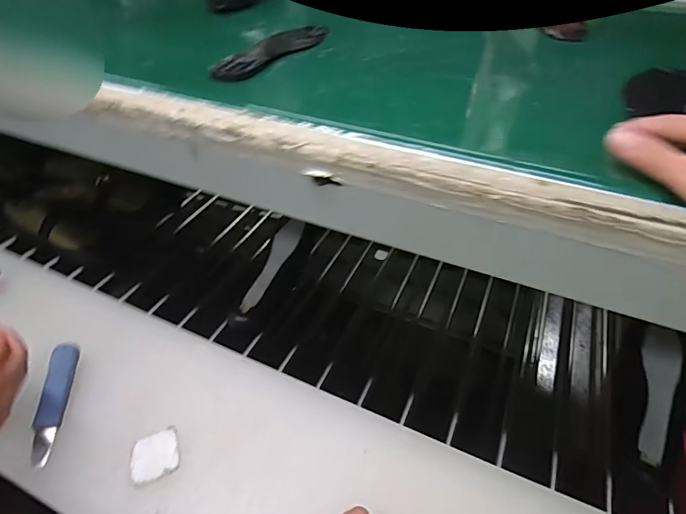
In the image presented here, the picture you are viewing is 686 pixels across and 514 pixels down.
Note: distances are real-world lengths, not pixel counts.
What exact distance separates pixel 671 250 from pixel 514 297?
2.284 ft

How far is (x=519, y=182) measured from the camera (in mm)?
334

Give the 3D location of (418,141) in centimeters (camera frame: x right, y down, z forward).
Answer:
(6.9, -10.6, 39.8)

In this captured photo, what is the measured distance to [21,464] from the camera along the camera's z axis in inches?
18.51

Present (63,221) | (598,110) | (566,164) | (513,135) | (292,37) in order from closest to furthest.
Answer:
1. (566,164)
2. (513,135)
3. (598,110)
4. (292,37)
5. (63,221)

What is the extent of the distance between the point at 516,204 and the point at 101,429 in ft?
1.676

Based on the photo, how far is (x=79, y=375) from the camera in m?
0.568

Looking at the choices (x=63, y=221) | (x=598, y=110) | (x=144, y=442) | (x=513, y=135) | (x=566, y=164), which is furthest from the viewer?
(x=63, y=221)

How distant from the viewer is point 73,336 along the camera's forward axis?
59.8 cm

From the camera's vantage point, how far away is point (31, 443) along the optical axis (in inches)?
19.24

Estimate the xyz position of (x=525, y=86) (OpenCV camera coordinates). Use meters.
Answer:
(0.210, -0.197, 0.500)

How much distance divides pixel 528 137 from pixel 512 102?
0.081 meters

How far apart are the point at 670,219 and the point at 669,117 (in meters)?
0.104

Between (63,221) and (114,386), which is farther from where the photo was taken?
(63,221)

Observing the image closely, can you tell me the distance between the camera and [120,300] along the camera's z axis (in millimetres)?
733

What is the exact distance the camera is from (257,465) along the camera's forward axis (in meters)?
0.486

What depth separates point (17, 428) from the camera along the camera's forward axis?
0.482 meters

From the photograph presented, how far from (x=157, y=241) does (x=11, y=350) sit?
15.01 inches

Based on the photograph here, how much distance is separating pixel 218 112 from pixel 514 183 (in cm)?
28.6

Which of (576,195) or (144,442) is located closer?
(576,195)

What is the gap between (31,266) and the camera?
76.6 cm

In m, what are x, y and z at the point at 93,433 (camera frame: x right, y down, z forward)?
(-0.290, 0.205, 0.505)

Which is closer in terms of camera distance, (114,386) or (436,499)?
(436,499)
